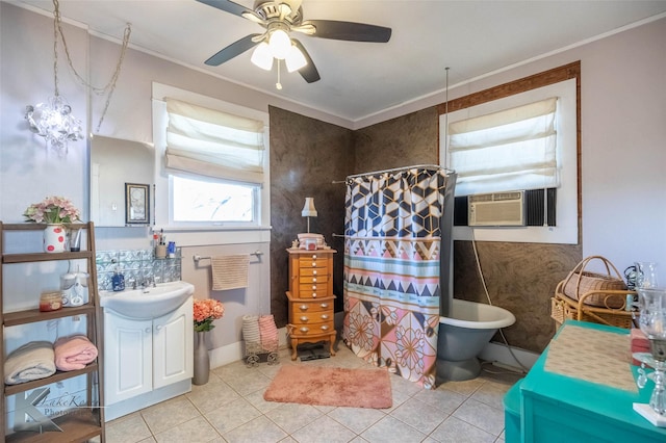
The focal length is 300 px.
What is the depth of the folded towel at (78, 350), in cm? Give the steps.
Edges: (54, 352), (98, 352)
Physical size ≈ 26.0 cm
Size in the image = 98 - 54 = 44 px
Depth = focal length × physical size / size in the image = 300 × 26.0 / 44 = 177.3 cm
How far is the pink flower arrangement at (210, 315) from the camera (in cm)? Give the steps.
Edges: (209, 298), (208, 331)
Physical size ≈ 28.2 cm
Size in the image = √((209 - 208)² + (331 - 298)²) = 33 px
Depth = focal length × physical size / size in the image = 300 × 28.2 / 33 = 256.4 cm
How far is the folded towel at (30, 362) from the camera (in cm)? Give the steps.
Edges: (4, 364), (55, 365)
Physical size ≈ 28.2 cm
Size in the image = √((55 - 4)² + (365 - 364)²) = 51 px
Depth = focal length × physical size / size in the image = 300 × 28.2 / 51 = 165.9 cm
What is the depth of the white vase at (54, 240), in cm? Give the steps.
Edges: (54, 224), (54, 252)
Physical size ≈ 17.0 cm
Size in the image = 252 - 224 = 28 px
Depth = focal length × physical size / size in the image = 300 × 17.0 / 28 = 182.1 cm
